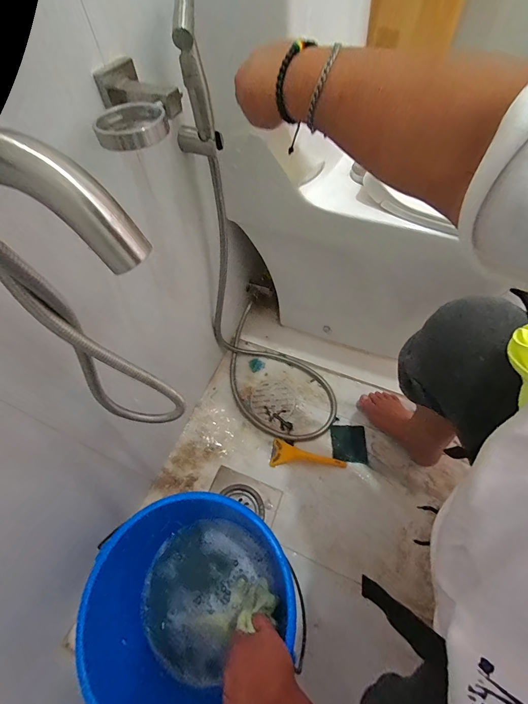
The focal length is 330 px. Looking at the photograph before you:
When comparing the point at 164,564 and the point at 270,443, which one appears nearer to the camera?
the point at 164,564

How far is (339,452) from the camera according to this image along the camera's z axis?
738 mm

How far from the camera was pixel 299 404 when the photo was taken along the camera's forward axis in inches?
31.38

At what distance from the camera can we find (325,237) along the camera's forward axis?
0.593 meters

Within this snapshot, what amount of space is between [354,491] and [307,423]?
17.3 centimetres

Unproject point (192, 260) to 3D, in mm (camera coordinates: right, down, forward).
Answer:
(-128, -164, 592)

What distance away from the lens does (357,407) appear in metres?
0.778

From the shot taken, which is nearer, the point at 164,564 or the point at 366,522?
the point at 164,564

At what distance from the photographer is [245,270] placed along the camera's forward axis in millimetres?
847

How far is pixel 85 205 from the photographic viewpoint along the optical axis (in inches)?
5.68

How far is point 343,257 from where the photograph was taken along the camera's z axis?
612 millimetres

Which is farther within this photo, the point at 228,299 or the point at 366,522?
the point at 228,299

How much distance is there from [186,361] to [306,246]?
0.380 m

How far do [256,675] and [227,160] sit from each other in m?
0.690

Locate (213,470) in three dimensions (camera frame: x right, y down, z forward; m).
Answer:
(-0.110, 0.261, 0.726)

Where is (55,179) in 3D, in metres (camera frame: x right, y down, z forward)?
(-0.088, -0.073, 0.139)

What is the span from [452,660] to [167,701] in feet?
1.331

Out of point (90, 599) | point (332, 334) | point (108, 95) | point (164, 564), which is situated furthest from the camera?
point (332, 334)

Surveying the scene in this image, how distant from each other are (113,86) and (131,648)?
2.235 feet

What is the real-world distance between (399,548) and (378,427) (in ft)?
0.778

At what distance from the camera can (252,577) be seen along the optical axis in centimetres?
54.2

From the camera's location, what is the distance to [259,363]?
85.2 cm

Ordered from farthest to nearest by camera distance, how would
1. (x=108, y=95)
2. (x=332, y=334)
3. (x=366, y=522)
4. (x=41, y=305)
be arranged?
(x=332, y=334) → (x=366, y=522) → (x=108, y=95) → (x=41, y=305)
